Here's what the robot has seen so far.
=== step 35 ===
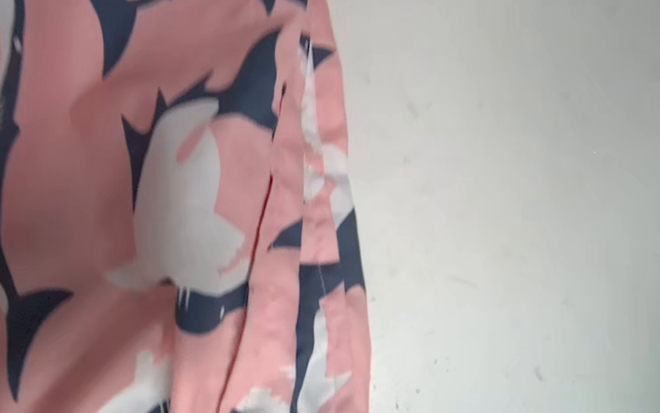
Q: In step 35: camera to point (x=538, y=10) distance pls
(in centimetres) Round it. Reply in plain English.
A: Point (x=538, y=10) appears at a camera distance of 30 cm.
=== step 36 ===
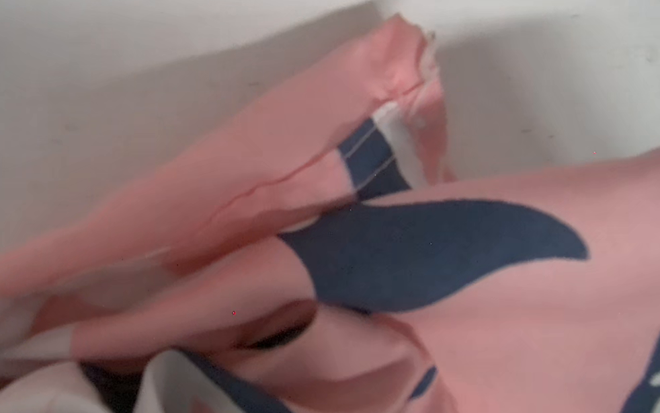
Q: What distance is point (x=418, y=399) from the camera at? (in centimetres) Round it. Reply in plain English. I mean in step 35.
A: Seen from the camera, point (x=418, y=399) lies at a depth of 25 cm.
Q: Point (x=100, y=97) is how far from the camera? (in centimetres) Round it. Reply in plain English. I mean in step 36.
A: Seen from the camera, point (x=100, y=97) lies at a depth of 8 cm.
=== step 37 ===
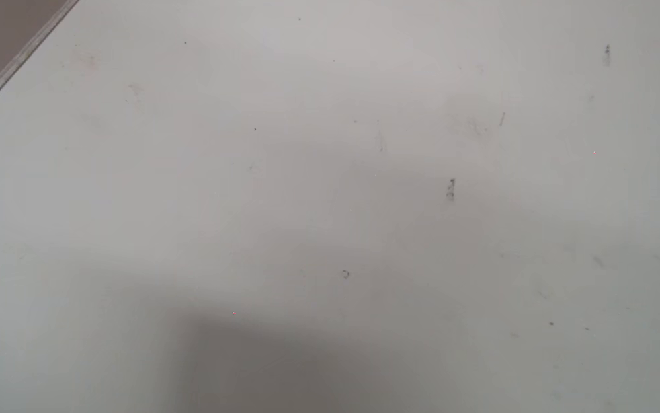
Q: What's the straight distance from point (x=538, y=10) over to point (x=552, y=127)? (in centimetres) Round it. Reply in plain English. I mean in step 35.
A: A string stretched from point (x=538, y=10) to point (x=552, y=127) would measure 7 cm.
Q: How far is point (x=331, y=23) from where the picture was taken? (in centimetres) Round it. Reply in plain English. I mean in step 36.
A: Measured from the camera, point (x=331, y=23) is 10 cm away.
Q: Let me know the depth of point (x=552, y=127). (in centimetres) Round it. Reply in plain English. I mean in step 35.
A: Looking through the camera, point (x=552, y=127) is about 30 cm away.
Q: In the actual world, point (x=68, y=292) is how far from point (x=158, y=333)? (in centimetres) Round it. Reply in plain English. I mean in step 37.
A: Going straight from point (x=68, y=292) to point (x=158, y=333) covers 4 cm.
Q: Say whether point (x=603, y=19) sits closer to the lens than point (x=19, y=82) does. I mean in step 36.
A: No.
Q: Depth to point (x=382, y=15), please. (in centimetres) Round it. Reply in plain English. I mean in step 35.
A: The distance from the camera to point (x=382, y=15) is 26 cm.
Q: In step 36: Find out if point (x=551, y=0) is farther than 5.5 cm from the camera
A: Yes.
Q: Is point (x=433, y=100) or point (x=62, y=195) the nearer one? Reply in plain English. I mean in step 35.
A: The nearer to the camera, of point (x=433, y=100) and point (x=62, y=195), is point (x=62, y=195).
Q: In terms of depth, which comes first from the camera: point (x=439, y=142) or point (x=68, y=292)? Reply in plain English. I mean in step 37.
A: In the comparison between point (x=439, y=142) and point (x=68, y=292), the closer to the camera is point (x=68, y=292).
